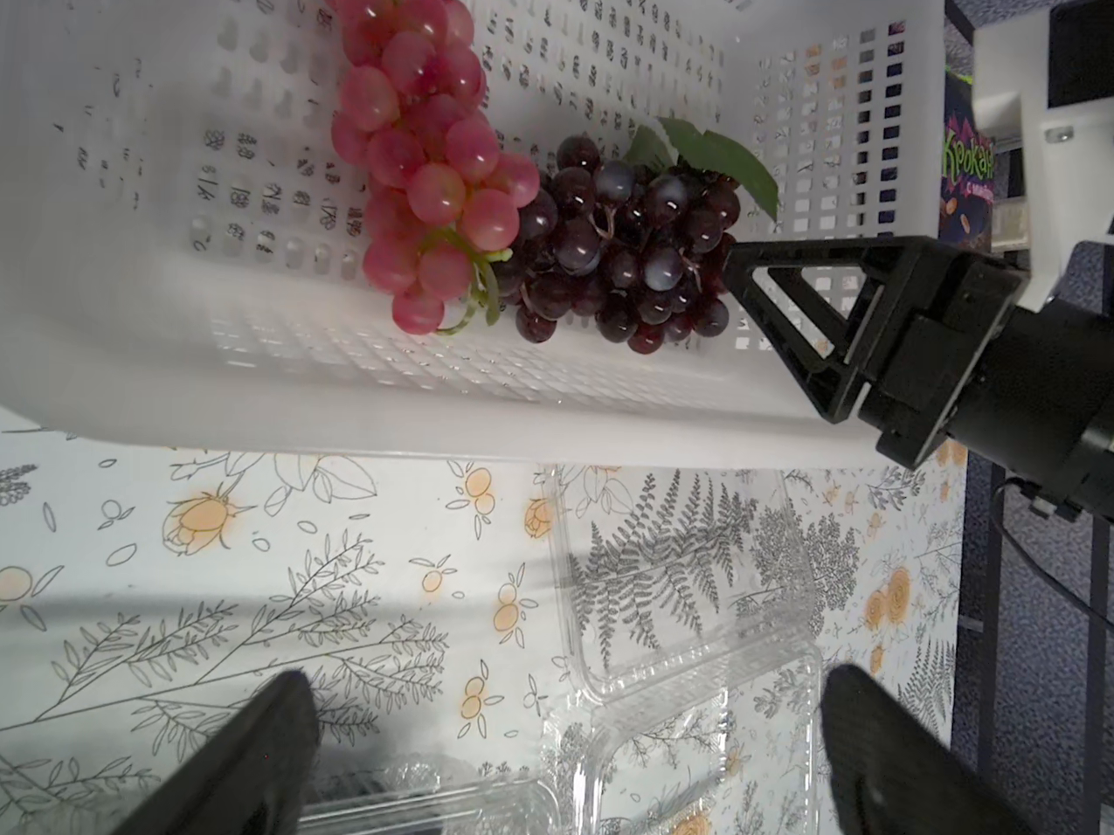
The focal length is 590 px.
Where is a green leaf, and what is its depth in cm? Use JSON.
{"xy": [712, 156], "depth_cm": 26.6}
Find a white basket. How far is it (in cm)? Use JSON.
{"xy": [112, 200], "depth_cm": 18.1}
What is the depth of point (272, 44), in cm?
20.5
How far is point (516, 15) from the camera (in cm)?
26.5
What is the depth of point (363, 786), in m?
0.230
